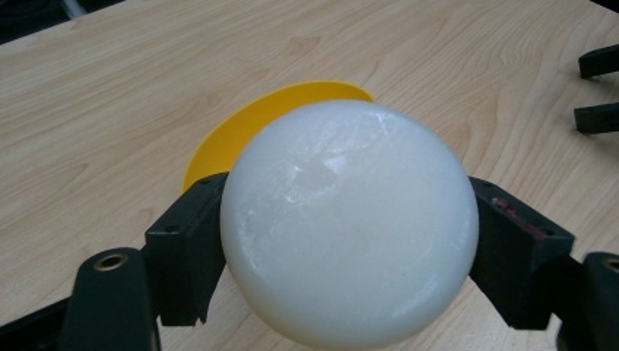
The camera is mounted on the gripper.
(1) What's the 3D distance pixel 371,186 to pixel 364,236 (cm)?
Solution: Approximately 1.1 cm
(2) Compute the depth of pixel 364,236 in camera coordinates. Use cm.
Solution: Approximately 7.0 cm
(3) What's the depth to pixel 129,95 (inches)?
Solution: Approximately 10.4 in
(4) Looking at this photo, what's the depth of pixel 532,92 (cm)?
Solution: Approximately 28.7 cm
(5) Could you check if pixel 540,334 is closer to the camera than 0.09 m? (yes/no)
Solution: No
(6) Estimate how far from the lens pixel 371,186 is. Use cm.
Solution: Approximately 7.3 cm
